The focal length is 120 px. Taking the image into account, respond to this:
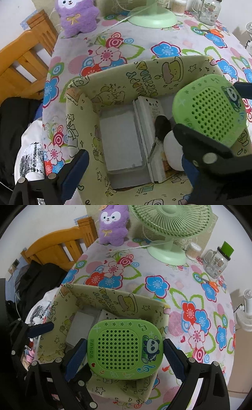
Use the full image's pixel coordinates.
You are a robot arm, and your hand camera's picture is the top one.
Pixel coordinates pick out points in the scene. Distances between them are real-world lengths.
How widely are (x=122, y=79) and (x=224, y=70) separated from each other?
11.05 inches

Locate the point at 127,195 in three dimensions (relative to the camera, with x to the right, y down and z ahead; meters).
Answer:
(0.000, 0.111, 0.116)

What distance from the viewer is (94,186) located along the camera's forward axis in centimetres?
10.2

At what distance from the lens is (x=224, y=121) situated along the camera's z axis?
85 mm

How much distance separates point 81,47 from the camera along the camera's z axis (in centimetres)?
31.6

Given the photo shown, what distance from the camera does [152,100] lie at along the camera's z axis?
183 millimetres

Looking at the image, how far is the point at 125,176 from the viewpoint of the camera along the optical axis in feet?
0.534

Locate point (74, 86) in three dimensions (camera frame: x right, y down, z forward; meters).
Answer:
(-0.060, -0.020, 0.134)

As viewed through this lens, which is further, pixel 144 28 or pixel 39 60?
pixel 39 60

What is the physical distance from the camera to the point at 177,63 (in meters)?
0.138

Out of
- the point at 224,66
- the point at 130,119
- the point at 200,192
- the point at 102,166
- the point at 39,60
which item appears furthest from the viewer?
the point at 39,60

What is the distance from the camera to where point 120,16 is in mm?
377

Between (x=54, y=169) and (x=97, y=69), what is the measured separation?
233 mm

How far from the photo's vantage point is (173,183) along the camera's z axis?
4.35 inches

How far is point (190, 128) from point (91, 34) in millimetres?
390

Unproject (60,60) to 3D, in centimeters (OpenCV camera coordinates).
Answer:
(-19.2, -12.7, 30.7)

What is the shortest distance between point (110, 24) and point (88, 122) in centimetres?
36.1

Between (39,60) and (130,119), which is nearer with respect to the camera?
(130,119)

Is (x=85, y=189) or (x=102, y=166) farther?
(x=102, y=166)

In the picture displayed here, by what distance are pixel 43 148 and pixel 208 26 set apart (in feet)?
2.110

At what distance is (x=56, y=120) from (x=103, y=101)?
0.431 ft

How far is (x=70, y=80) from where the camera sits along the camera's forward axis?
0.876ft

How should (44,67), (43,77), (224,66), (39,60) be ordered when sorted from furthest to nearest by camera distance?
1. (43,77)
2. (44,67)
3. (39,60)
4. (224,66)
